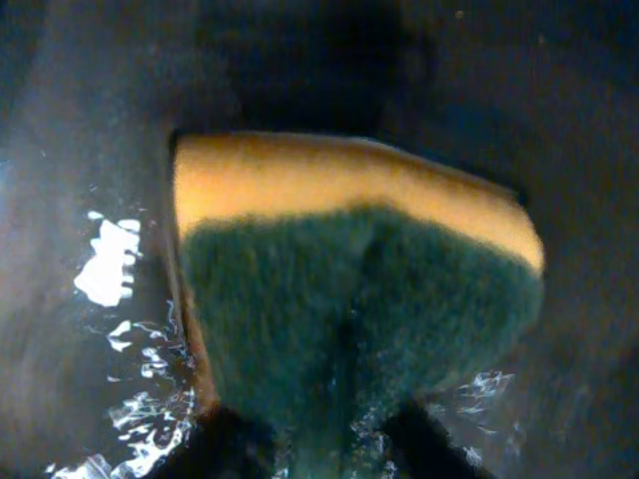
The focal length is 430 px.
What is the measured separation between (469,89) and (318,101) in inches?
1.15

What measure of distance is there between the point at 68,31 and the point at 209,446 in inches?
2.88

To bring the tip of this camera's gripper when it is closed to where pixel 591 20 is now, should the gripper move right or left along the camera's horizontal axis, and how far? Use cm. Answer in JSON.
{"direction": "right", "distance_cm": 5.3}

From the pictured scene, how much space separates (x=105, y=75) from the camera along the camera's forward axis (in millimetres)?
78

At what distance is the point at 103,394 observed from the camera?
105 millimetres

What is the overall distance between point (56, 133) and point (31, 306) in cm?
4.0

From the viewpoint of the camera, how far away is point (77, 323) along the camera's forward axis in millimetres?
97

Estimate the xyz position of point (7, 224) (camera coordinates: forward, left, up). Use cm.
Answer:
(8.7, 6.4, 0.3)

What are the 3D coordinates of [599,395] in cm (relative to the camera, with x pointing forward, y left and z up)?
(11.7, -7.6, -4.2)

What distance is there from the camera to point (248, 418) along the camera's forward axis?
78mm

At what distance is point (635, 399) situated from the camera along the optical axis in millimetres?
119

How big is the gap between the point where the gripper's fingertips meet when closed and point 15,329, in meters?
0.068

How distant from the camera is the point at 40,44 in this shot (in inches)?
2.96

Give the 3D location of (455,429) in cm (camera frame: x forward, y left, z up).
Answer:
(12.3, -3.9, -5.4)

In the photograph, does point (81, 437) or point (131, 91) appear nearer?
point (131, 91)

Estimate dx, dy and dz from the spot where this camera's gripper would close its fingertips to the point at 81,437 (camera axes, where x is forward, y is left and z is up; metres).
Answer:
(0.015, 0.059, -0.017)

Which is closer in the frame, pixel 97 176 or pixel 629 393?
pixel 97 176

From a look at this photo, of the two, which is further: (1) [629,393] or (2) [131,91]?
(1) [629,393]

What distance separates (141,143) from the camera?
0.083 m

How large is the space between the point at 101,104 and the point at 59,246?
3.2 centimetres

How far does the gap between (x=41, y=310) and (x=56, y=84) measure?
5.0 centimetres

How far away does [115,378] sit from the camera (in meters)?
0.103

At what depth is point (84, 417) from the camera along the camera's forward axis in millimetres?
107
